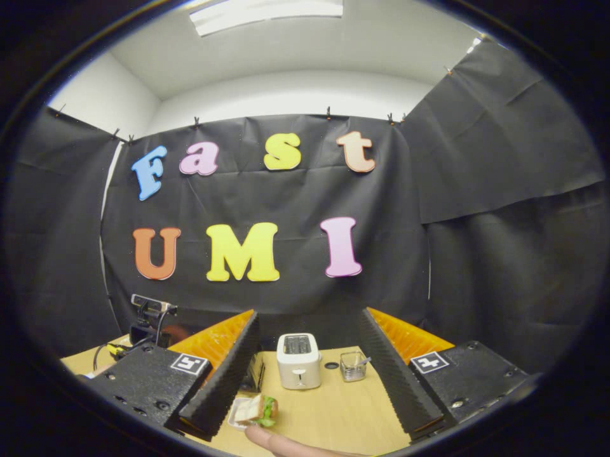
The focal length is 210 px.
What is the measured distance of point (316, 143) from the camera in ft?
3.259

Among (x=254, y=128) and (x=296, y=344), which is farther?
(x=254, y=128)

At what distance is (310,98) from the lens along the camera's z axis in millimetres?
1066

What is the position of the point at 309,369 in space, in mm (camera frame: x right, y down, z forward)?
(17, 499, 491)

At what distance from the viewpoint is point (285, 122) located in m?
1.001

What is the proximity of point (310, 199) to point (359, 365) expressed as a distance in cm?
82.5

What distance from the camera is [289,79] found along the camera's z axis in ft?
3.779

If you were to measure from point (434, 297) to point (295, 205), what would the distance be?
2.758 feet

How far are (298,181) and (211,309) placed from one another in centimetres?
82.6

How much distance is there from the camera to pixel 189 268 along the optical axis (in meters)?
0.873

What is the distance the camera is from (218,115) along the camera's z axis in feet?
3.359

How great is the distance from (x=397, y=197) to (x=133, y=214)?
56.09 inches

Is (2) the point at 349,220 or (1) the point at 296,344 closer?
(1) the point at 296,344

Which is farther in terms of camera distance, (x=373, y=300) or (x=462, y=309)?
(x=373, y=300)

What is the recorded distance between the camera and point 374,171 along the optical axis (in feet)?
3.104

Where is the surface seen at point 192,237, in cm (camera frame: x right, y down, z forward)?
(-56.3, 4.6, 90.7)

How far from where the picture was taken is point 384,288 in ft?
2.879

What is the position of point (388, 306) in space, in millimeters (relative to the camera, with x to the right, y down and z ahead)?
(406, 427, 858)

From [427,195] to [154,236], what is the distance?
1.391 m

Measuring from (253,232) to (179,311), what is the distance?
612 millimetres

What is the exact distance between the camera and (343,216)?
0.929 m
